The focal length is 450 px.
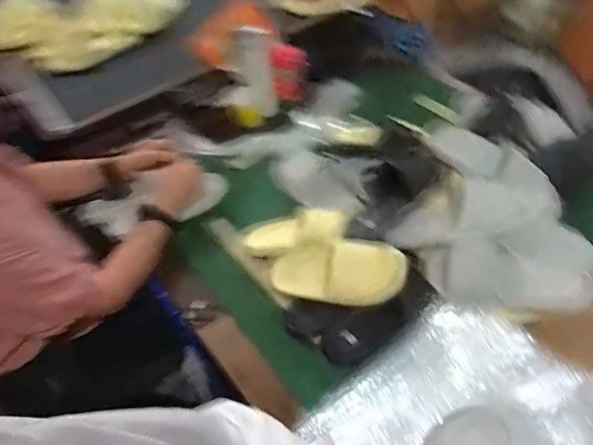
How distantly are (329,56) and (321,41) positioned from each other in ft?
0.161

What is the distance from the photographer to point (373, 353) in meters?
0.729

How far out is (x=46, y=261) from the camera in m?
0.775

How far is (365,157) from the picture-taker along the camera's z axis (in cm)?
97.6

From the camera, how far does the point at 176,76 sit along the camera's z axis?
49.23 inches

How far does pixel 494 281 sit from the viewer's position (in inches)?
28.24

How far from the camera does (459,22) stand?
214.3cm

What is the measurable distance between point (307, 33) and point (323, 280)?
2.776 feet

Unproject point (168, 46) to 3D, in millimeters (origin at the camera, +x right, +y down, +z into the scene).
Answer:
(-322, -447, 1267)

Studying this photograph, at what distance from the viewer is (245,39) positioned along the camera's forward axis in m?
1.181

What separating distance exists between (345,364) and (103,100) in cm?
102.7

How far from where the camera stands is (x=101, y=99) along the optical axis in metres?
1.343

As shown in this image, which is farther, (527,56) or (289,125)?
(527,56)

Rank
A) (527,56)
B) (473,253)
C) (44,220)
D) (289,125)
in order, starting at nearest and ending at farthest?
(473,253) < (44,220) < (289,125) < (527,56)

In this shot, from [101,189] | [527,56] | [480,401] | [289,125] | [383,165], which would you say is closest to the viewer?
[480,401]

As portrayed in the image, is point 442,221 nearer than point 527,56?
Yes

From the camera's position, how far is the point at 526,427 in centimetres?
60.7

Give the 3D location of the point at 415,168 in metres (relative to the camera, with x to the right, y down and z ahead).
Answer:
(0.252, -0.110, 0.934)

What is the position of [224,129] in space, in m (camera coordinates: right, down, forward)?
(-0.177, -0.231, 1.206)

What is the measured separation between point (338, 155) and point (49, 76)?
2.626 ft

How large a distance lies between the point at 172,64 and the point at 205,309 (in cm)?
69.4

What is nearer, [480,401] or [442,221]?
[480,401]

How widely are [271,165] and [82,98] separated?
0.602m
